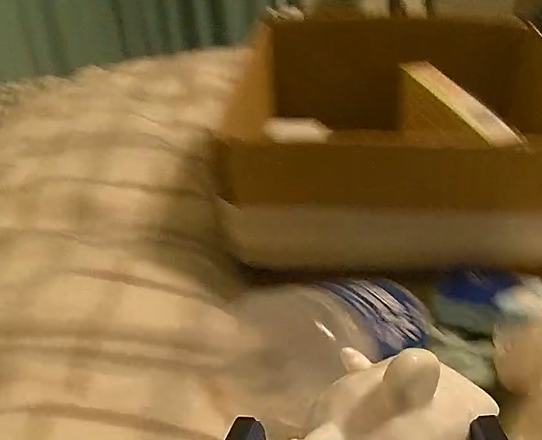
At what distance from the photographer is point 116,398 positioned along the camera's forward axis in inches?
6.66

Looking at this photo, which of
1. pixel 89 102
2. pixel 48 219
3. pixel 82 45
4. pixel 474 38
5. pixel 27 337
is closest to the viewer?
pixel 27 337

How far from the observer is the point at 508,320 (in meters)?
0.210

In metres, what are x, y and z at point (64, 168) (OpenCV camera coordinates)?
(-0.157, -0.044, 0.328)

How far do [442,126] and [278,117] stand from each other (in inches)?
6.16

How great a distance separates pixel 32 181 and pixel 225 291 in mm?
181

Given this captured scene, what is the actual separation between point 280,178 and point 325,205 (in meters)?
0.027

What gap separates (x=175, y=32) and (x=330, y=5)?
787 millimetres

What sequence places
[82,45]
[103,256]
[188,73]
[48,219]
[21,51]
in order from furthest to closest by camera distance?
[82,45]
[21,51]
[188,73]
[48,219]
[103,256]

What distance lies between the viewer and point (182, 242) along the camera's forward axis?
283 mm

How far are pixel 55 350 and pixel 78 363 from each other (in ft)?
0.047

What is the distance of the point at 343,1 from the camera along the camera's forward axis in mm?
2180

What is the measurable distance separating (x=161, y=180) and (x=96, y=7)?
1965 mm

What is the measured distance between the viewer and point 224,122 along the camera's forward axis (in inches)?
9.65

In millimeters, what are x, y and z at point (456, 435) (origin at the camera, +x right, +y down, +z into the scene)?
(42, 49, 92)

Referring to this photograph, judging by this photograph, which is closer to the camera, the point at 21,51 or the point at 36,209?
the point at 36,209

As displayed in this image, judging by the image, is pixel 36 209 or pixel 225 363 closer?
pixel 225 363

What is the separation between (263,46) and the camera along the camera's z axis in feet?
1.136

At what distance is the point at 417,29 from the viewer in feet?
1.123

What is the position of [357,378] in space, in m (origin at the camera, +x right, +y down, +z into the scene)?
(0.020, 0.037, 0.103)

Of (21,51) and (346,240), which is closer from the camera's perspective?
(346,240)

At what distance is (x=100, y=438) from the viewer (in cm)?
14.8

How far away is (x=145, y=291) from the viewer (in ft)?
0.765
